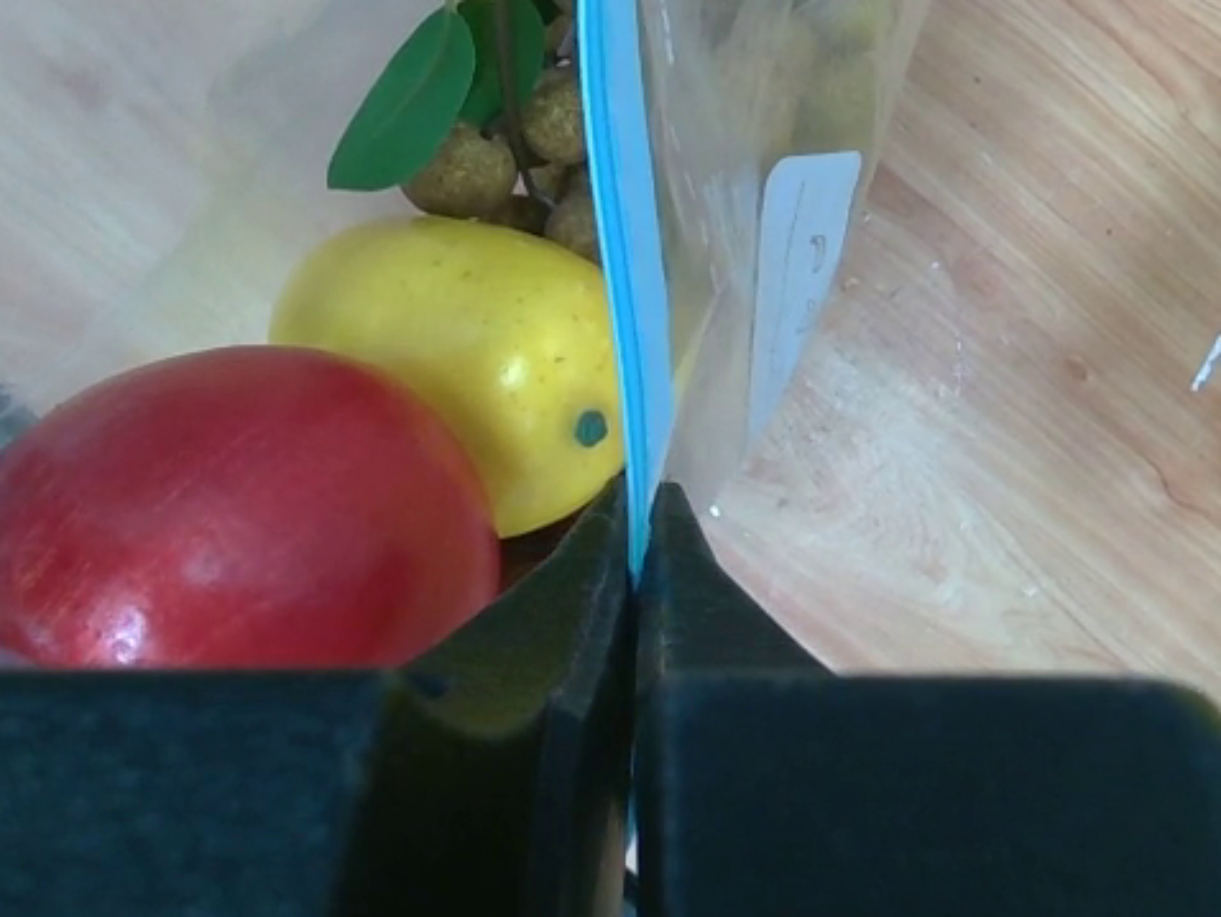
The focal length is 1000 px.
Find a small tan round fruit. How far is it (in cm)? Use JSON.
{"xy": [471, 177], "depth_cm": 19.7}
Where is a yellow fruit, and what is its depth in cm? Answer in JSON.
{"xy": [476, 312], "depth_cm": 17.5}
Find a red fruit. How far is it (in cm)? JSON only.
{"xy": [226, 509], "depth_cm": 13.4}
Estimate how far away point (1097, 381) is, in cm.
35.5
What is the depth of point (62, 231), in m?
0.37
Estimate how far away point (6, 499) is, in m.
0.14
